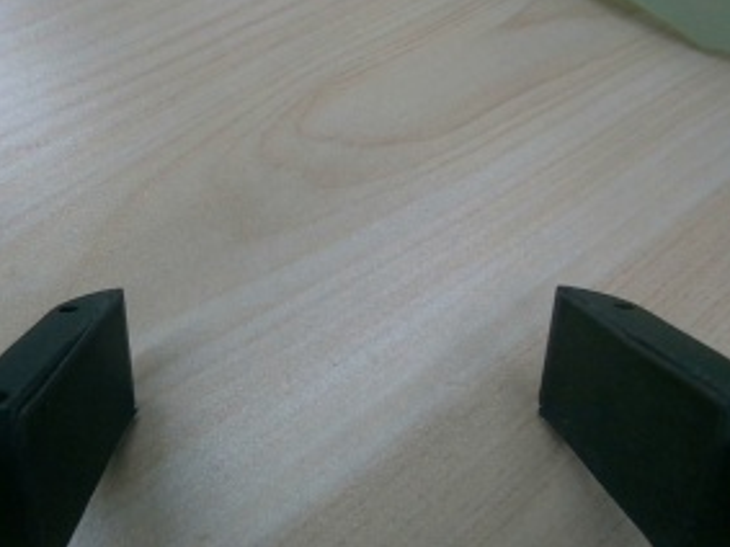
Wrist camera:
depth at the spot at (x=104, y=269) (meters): 0.112
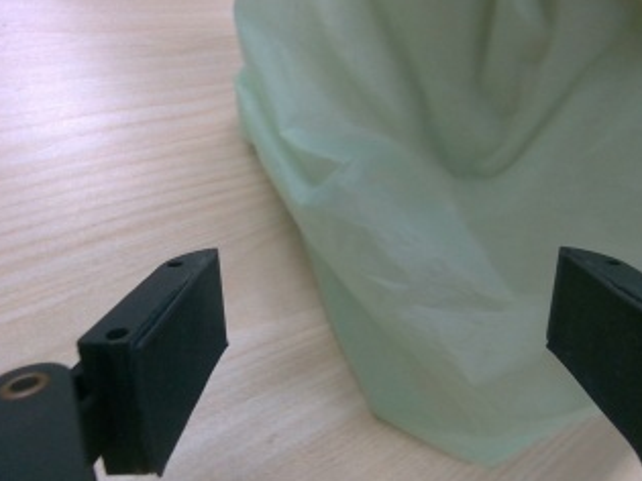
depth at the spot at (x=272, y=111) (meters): 0.172
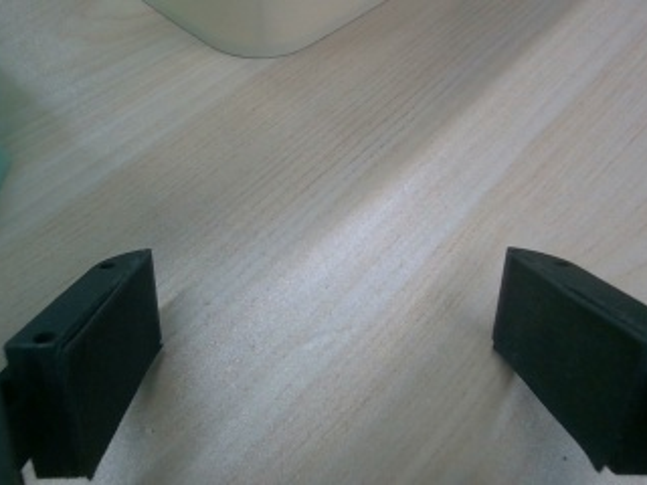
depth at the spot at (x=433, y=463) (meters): 0.093
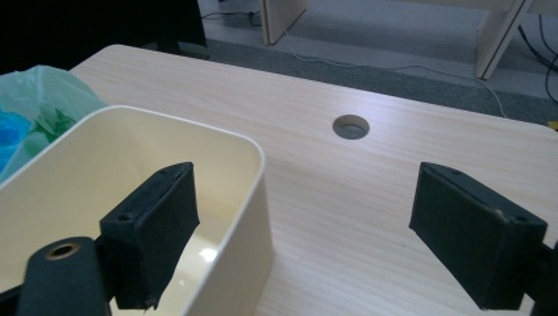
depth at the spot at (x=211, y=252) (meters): 0.295
